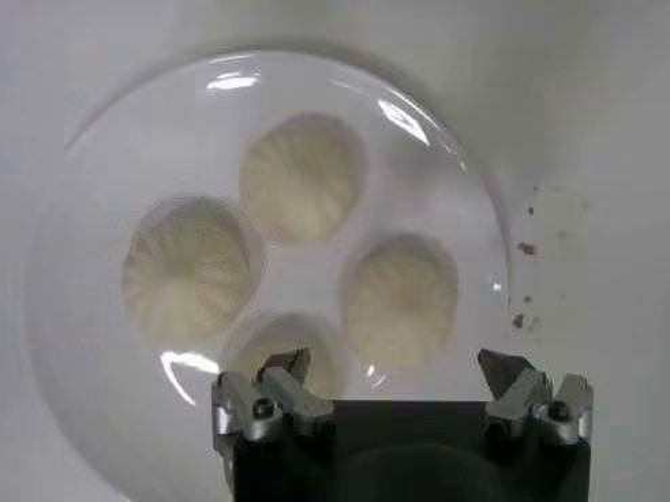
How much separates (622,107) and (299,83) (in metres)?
0.252

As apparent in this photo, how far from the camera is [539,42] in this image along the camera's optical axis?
1.075 ft

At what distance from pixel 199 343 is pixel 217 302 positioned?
0.101ft

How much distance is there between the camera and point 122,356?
1.007ft

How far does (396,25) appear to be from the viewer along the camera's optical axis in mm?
322

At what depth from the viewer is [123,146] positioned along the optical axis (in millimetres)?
293

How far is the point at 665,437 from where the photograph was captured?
0.333 m

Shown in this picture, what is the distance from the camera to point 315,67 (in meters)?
0.302

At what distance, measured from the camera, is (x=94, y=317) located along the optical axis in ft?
0.998

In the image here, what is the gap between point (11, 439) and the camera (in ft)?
1.014

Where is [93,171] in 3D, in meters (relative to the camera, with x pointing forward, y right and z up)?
(0.293, -0.151, 0.050)

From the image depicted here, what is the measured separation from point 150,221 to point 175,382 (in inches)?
4.29

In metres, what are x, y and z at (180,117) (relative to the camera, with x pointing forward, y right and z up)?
(0.296, -0.098, 0.085)

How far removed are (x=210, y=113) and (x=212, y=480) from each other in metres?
0.247

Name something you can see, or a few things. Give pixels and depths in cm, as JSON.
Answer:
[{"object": "baozi", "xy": [303, 178], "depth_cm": 31.3}, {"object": "plate", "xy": [97, 150], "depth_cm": 29.0}]
